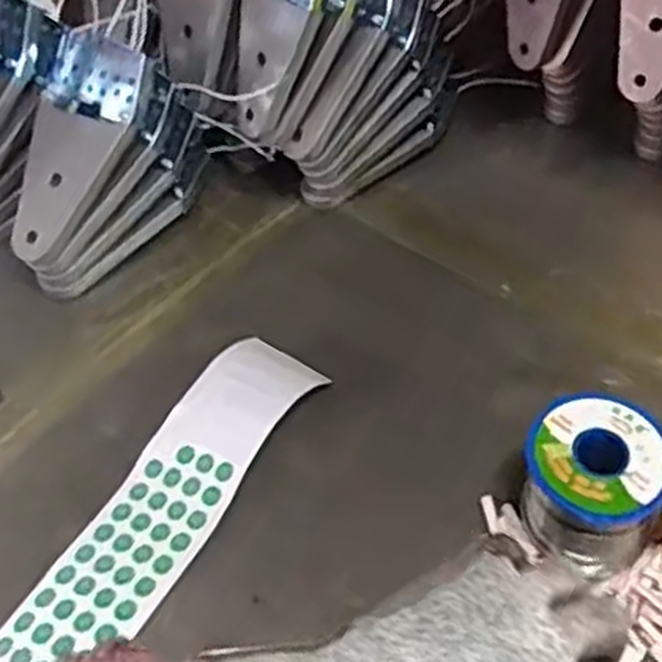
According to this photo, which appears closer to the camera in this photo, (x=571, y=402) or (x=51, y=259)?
(x=571, y=402)

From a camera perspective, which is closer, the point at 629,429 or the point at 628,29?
the point at 629,429

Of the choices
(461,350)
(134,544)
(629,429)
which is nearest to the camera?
(629,429)

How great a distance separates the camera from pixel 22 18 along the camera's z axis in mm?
534

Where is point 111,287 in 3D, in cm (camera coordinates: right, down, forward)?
(-13.9, -2.9, 58.0)

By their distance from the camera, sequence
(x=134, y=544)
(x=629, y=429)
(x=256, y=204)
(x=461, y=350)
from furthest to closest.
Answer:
(x=256, y=204) → (x=461, y=350) → (x=134, y=544) → (x=629, y=429)

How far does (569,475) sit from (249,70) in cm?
31.6

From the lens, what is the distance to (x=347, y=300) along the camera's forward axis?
0.552 metres

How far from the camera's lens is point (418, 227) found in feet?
1.946

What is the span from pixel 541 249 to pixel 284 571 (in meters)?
0.266

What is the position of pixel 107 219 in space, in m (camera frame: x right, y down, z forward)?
(-0.137, -0.069, 0.556)

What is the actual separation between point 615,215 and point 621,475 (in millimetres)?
251

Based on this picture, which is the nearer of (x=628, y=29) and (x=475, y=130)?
(x=628, y=29)

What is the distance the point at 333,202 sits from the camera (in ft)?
1.980

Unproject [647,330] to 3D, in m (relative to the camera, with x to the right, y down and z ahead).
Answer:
(0.191, -0.001, 0.531)

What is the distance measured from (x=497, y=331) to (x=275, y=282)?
0.461 feet

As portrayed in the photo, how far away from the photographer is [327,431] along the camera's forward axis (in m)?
0.497

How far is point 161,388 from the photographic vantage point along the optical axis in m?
0.513

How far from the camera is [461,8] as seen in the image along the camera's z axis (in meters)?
0.610

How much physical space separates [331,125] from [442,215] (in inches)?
3.93

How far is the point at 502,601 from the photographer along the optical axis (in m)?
0.343

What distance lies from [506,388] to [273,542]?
0.155 m

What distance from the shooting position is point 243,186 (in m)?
0.619
